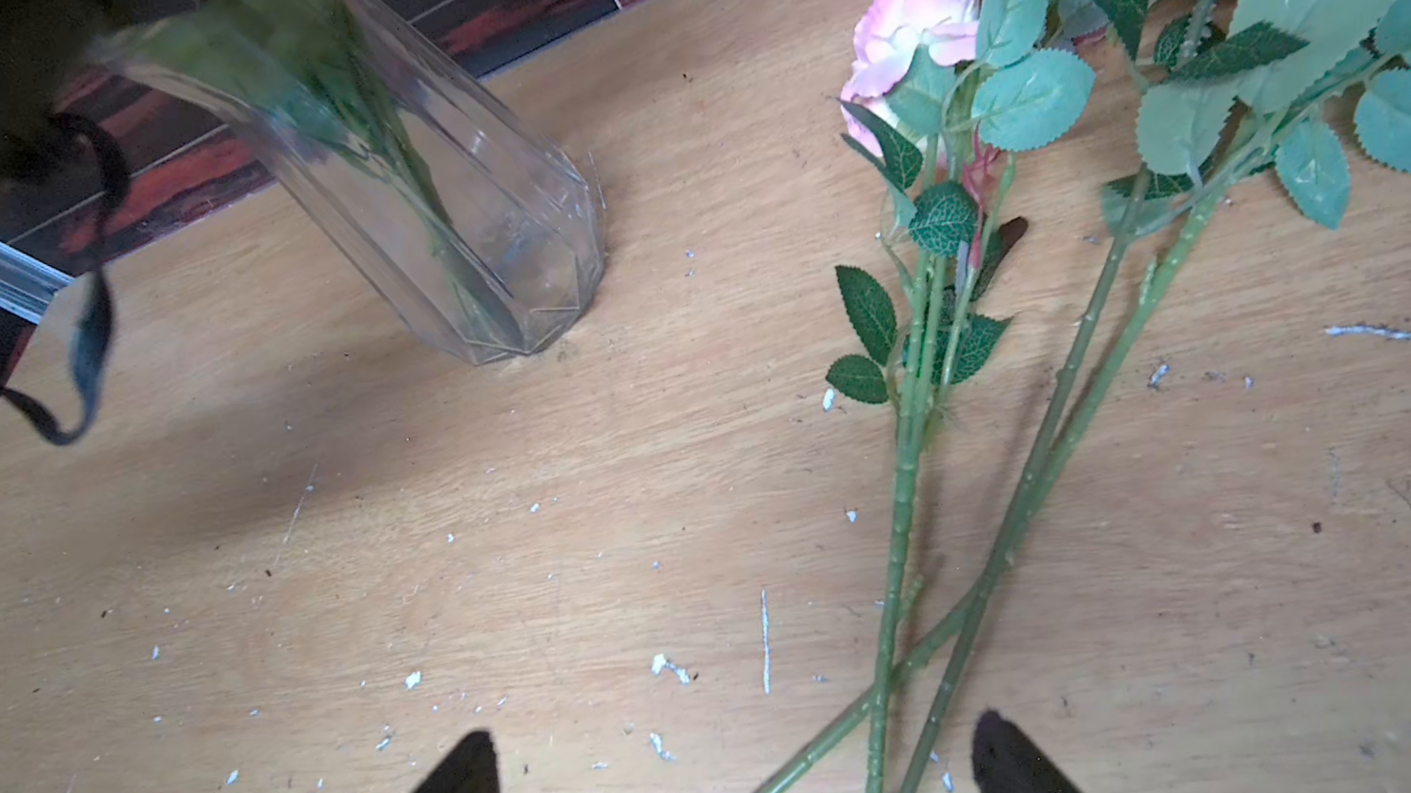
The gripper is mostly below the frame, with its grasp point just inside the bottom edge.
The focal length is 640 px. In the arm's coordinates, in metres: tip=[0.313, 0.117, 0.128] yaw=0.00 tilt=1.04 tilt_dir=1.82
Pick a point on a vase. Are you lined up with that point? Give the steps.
Vase: pixel (454, 204)
Spot straight below the gripper: (877, 778)
Offset right in the image ≈ -0.144 m
Offset up in the image ≈ 0.198 m
Image right, in the arm's axes = (cos(yaw), sin(yaw)) = (cos(0.00), sin(0.00)) = (1.000, 0.000)
Image up, in the arm's axes = (-sin(yaw), cos(yaw)) = (0.000, 1.000)
Move = offset right × image right + offset up × image up = -0.144 × (1.000, 0.000) + 0.198 × (0.000, 1.000) = (-0.144, 0.198) m
New position = tip + move = (0.313, 0.117) + (-0.144, 0.198) = (0.169, 0.315) m
Length of the move = √((-0.144)² + 0.198²) = 0.245 m
Lined up (within 0.02 m)? 0.245 ≥ 0.02, so no
